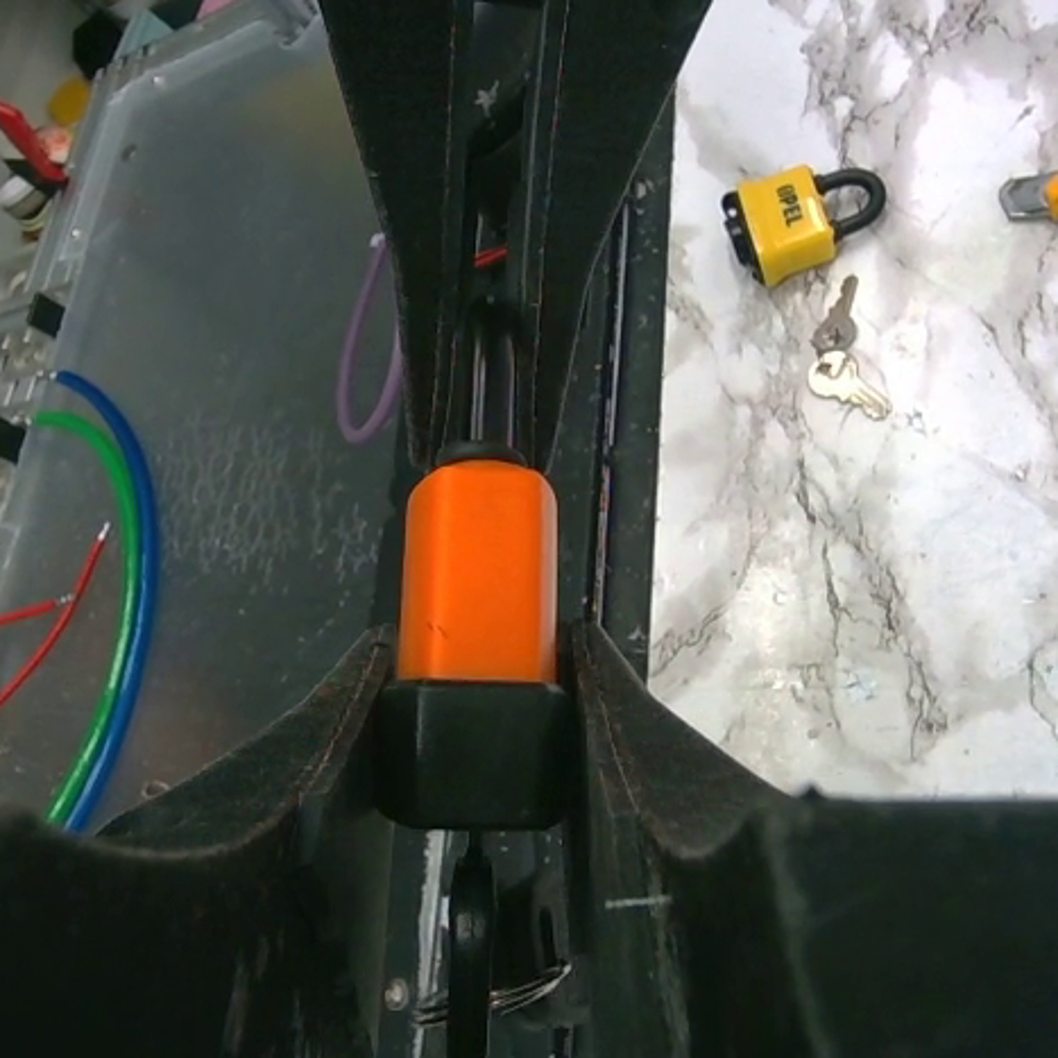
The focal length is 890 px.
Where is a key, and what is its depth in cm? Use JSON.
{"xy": [832, 379], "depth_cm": 39.1}
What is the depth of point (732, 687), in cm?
36.5
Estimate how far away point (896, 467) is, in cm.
36.4
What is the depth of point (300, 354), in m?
0.573
